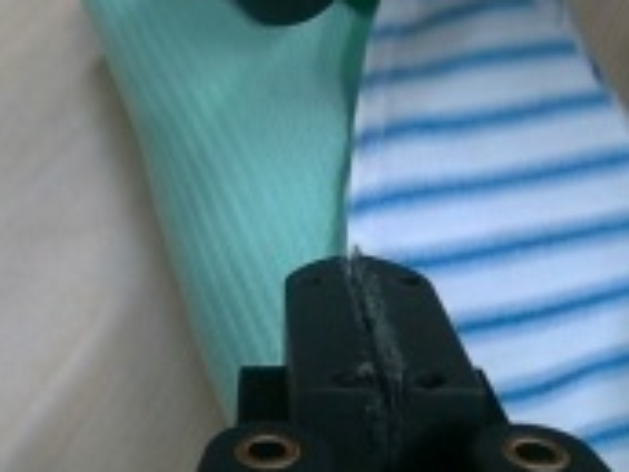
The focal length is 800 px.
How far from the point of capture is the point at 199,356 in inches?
6.49

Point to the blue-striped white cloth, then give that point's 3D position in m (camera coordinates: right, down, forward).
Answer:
(528,203), at (0.052, -0.008, 0.197)

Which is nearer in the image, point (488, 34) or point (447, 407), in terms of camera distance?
point (447, 407)

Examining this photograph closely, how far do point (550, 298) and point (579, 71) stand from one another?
0.222ft

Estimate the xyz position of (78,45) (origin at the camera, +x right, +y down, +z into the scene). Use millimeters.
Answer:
(-59, -47, 198)

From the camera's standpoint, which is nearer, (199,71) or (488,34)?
(199,71)

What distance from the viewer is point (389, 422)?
0.255ft

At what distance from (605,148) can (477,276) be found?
0.176 ft

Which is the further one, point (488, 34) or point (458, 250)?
point (488, 34)

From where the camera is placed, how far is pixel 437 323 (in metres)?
0.09

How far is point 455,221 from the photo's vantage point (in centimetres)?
19.1

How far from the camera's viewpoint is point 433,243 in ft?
0.61

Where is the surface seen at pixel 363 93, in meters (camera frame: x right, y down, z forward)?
(0.012, -0.035, 0.196)

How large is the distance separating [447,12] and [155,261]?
104mm

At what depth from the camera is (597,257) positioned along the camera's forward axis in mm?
196

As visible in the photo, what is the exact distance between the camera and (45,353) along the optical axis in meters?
0.16

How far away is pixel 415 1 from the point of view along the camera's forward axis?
21.3cm

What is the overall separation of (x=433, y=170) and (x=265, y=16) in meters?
0.07
